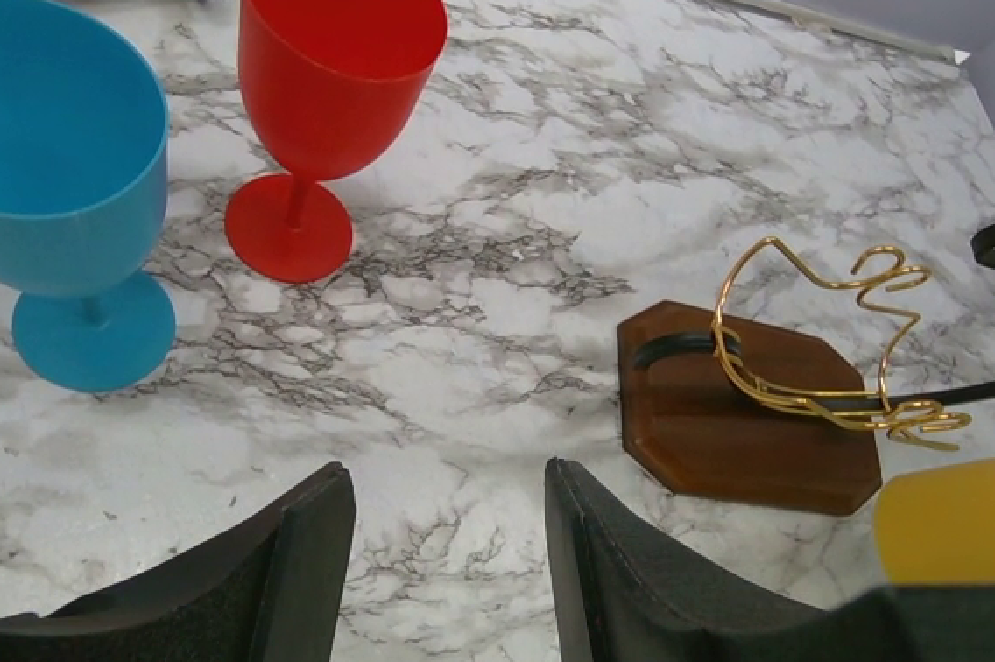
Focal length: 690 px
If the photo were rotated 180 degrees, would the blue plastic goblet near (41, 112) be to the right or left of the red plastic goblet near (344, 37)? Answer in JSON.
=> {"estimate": "right"}
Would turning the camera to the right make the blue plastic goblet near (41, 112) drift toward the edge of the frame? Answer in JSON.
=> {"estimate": "yes"}
